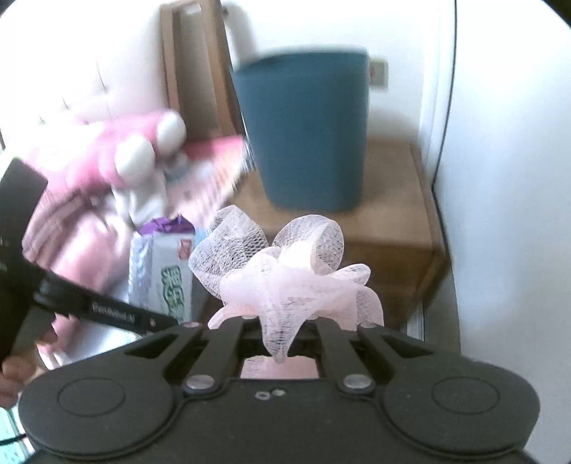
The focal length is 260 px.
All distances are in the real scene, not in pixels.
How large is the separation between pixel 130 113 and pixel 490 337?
3.221 feet

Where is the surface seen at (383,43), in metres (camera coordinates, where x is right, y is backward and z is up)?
(0.267, -0.480, 0.500)

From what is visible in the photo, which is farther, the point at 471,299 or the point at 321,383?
the point at 471,299

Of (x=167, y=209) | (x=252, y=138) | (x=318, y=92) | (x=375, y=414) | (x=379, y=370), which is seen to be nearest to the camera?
(x=375, y=414)

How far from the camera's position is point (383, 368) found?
6.4 centimetres

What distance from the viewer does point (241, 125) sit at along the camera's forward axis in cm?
65.5

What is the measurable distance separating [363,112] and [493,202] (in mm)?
263

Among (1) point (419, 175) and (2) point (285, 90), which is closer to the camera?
(2) point (285, 90)

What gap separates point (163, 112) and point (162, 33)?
0.23 meters

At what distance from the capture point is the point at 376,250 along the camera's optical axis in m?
0.48

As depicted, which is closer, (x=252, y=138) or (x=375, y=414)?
(x=375, y=414)

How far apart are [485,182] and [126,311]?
529mm

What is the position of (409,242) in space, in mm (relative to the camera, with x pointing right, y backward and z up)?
(244, -446, 2)

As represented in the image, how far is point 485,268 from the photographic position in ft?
1.11

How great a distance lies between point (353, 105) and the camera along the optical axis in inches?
13.27

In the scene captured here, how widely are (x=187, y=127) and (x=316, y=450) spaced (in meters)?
0.81

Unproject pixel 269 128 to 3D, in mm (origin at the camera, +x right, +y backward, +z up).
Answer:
(-12, -387, 179)

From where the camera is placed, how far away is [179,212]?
55.3 centimetres

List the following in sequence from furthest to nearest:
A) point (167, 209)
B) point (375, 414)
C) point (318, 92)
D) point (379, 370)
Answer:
point (167, 209)
point (318, 92)
point (379, 370)
point (375, 414)

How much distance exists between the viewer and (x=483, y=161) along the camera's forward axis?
35.1cm

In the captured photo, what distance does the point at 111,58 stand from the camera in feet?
1.64

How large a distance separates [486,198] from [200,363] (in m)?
0.49

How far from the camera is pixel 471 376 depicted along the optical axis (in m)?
0.05
